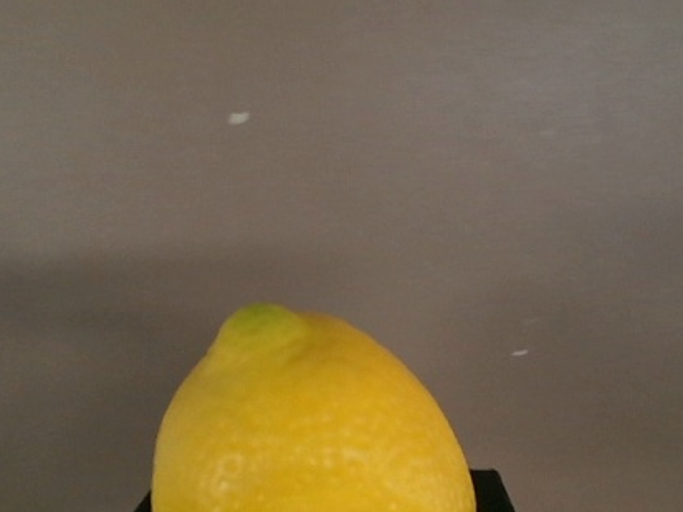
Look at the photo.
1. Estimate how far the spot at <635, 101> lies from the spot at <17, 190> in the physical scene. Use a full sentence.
The spot at <17, 190> and the spot at <635, 101> are 26.5 cm apart.
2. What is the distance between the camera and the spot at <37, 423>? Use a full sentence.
The spot at <37, 423> appears at a camera distance of 28.1 cm.
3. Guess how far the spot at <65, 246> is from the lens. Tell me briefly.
The spot at <65, 246> is at a depth of 27.4 cm.
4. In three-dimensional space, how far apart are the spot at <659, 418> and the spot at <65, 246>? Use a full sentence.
In the real scene, the spot at <659, 418> and the spot at <65, 246> are separated by 27.4 cm, point to point.
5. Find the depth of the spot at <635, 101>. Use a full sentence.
The spot at <635, 101> lies at roughly 27.1 cm from the camera.
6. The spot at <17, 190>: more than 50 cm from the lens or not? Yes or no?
No
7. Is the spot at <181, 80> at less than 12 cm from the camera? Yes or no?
No
